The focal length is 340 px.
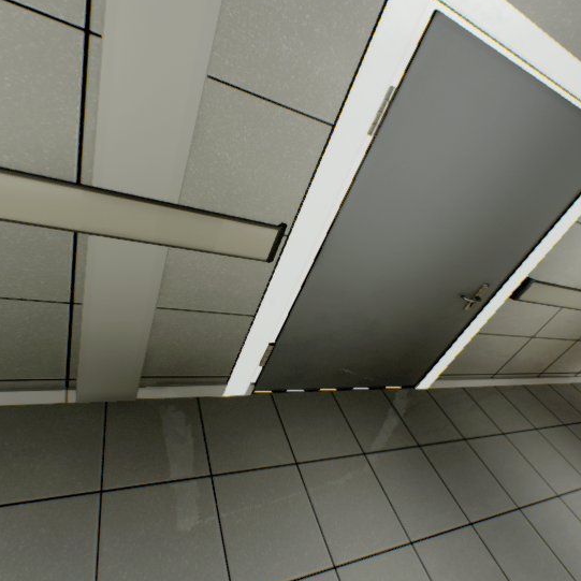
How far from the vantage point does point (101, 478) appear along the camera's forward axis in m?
1.49

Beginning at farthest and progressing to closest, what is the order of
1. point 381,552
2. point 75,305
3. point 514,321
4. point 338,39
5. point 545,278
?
point 514,321, point 545,278, point 381,552, point 75,305, point 338,39

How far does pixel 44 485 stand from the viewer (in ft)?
4.54

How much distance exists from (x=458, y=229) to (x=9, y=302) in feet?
7.12

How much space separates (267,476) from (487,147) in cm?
196

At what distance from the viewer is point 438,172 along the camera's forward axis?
5.45ft

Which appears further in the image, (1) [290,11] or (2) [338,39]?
(2) [338,39]

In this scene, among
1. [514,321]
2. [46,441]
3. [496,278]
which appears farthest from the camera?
[514,321]

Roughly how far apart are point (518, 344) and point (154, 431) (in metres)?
3.09

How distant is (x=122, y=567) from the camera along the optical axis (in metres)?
1.28

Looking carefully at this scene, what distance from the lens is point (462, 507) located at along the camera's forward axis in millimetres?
2149

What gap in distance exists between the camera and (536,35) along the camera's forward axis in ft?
4.66

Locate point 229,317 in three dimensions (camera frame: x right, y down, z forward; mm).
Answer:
(-324, 143, 1778)

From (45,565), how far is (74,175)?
141 centimetres

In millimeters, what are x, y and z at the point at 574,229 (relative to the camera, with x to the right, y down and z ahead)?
(1849, -397, 2365)

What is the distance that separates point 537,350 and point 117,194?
3.81 m

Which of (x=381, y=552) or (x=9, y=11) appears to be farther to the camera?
(x=381, y=552)

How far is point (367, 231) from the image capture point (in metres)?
1.73

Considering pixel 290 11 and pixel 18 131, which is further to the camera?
pixel 290 11

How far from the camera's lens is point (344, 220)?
1.64 meters

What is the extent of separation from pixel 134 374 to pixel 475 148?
200 cm

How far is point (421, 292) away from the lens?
2.18 m

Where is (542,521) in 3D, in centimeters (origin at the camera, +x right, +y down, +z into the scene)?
(165, 152, 231)
